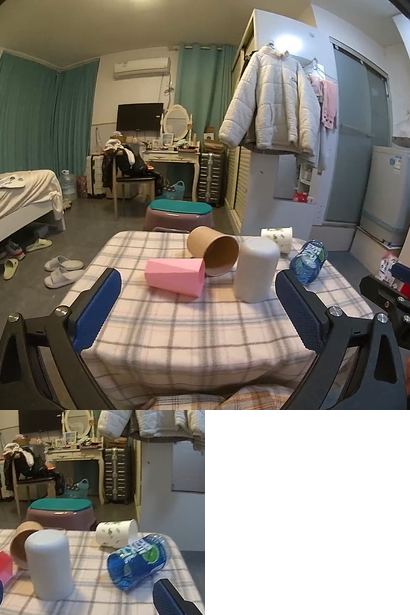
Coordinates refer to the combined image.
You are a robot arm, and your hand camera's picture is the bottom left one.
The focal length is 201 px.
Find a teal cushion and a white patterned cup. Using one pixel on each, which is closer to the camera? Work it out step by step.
Teal cushion: at (61, 504), depth ~ 97.7 cm
White patterned cup: at (116, 532), depth ~ 42.1 cm
Comparison: 42.1 < 97.7
Answer: white patterned cup
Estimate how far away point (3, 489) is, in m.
2.867
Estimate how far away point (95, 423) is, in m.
2.527
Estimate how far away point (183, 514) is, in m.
1.243
